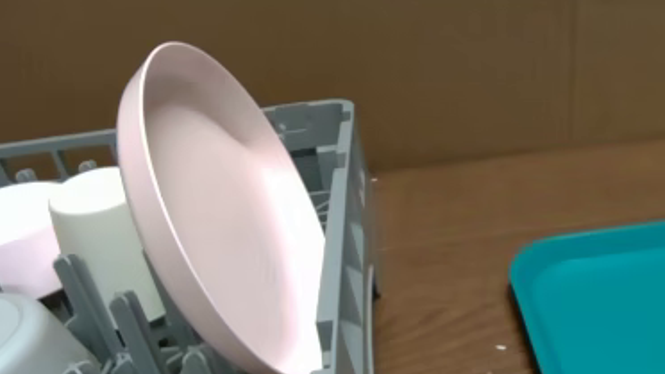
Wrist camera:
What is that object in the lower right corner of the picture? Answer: A teal tray
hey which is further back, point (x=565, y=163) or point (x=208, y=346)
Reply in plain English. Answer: I think point (x=565, y=163).
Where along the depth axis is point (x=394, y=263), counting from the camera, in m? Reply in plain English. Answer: 0.457 metres from the camera.
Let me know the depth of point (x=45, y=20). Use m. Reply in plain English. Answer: It's about 0.568 metres away.
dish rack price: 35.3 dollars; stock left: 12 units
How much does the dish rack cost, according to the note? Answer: The dish rack costs 35.3 dollars.
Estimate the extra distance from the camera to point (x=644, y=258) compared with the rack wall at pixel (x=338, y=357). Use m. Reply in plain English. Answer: Point (x=644, y=258) sits 0.175 metres further back.
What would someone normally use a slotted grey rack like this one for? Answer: It is normally used to hold dishes upright while they are washed or dried.
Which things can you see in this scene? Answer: I can see a grey dish rack holding a large pale pink dish and several pale cups or bowls, plus a teal tray on a brown wooden-looking surface, with a plain brown backdrop behind.
